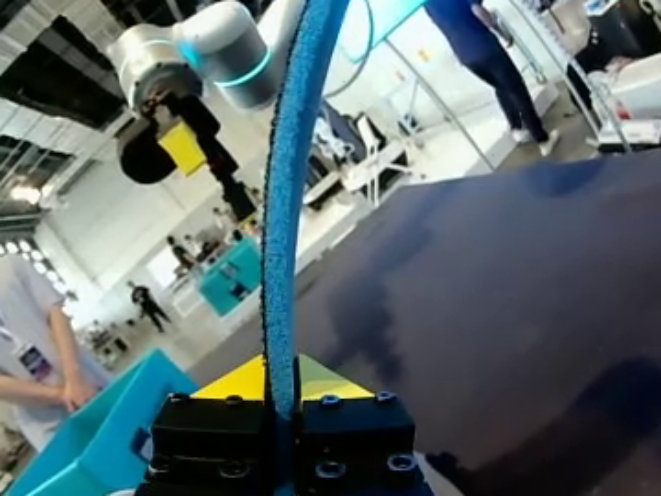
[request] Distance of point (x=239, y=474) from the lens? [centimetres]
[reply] The camera is 6.9 cm from point (x=239, y=474).
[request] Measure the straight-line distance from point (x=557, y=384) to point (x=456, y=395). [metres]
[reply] That's roughly 0.089 m.
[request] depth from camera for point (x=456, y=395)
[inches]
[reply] Maybe 11.4 in.
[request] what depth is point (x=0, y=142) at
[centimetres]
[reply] I'd say 485.9 cm.
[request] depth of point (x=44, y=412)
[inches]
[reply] 32.8 in or so.
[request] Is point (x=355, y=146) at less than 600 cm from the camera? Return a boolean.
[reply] true
